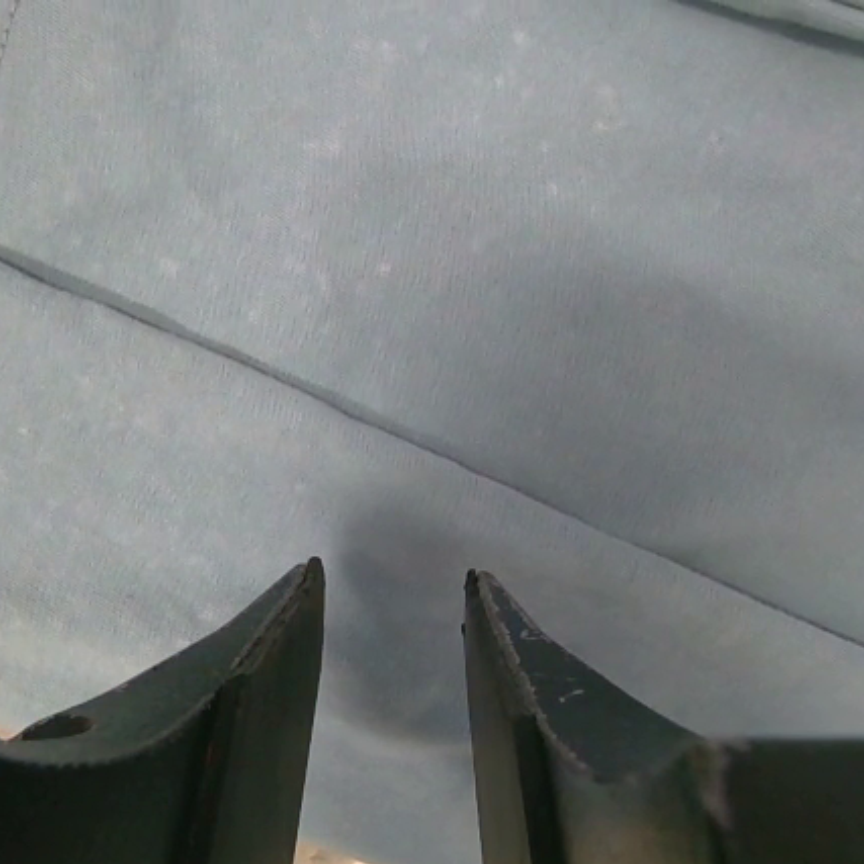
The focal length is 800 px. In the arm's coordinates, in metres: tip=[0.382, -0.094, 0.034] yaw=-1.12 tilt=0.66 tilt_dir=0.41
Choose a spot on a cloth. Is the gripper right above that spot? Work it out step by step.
Cloth: at (488, 264)
Going straight down, the gripper lands at: (394, 551)
Error right in the picture ~ 0.019 m
Error up in the picture ~ 0.060 m
Picture right, in the arm's axes = (cos(yaw), sin(yaw)) = (cos(-1.12), sin(-1.12)) = (0.436, -0.900)
Picture up, in the arm's axes = (-sin(yaw), cos(yaw)) = (0.900, 0.436)
Move = error right * picture right + error up * picture up = 0.019 * (0.436, -0.900) + 0.060 * (0.900, 0.436) = (0.062, 0.009) m
New position = tip + move = (0.382, -0.094) + (0.062, 0.009) = (0.444, -0.085) m
Distance to move = sqrt(0.062**2 + 0.009**2) = 0.063 m
Lined up (within 0.02 m)? 0.063 >= 0.02, so no
